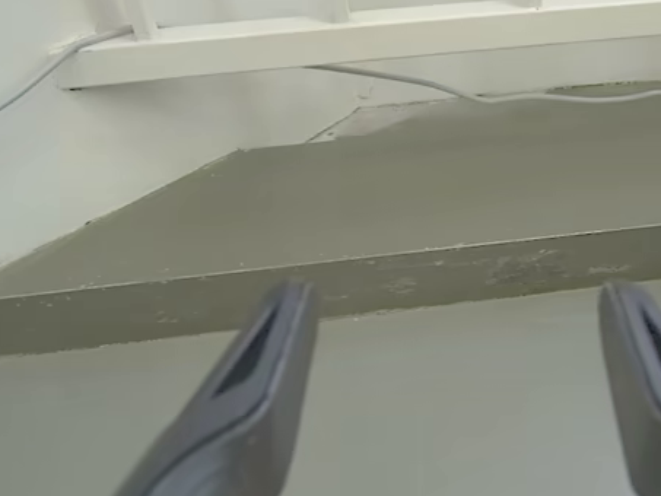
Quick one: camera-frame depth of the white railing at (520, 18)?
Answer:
About 0.668 metres
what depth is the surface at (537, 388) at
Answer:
About 0.615 metres
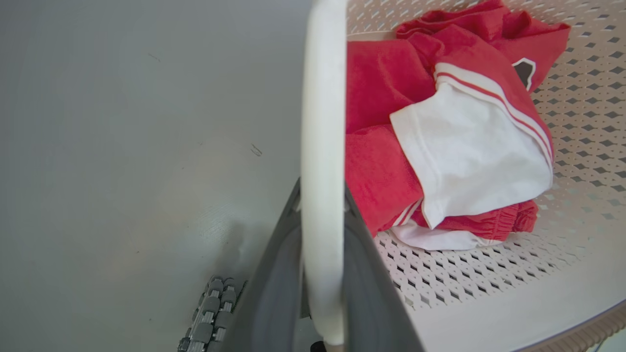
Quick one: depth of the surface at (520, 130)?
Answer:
About 0.159 metres
